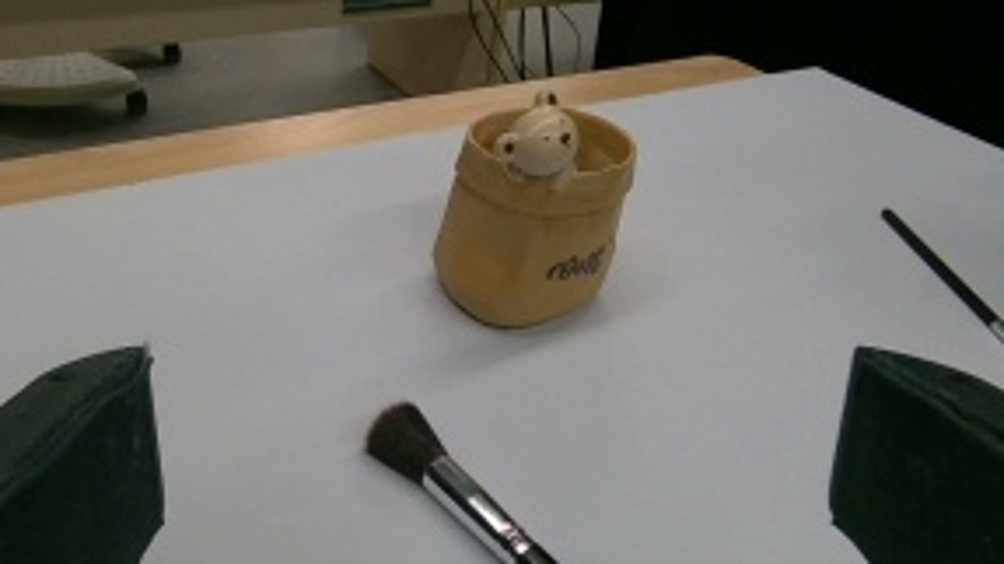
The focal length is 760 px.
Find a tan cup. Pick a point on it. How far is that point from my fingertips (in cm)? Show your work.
Where the fingertips would meet: at (482, 385), depth ≈ 11.4 cm
Tan cup: at (526, 239), depth ≈ 32.1 cm
Ahead = object depth − fingertip depth = 32.1 − 11.4 = 20.7 cm
Right of the fingertips ≈ 3.6 cm
Down from the fingertips ≈ -4.8 cm
Straight-line distance = √(ahead² + right² + down²) = √(20.7² + 3.6² + (-4.8)²) = 21.6 cm
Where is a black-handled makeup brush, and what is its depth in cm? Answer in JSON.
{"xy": [404, 443], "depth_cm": 27.5}
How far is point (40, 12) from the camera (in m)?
1.288
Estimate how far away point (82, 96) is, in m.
1.760
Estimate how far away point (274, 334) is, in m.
0.336
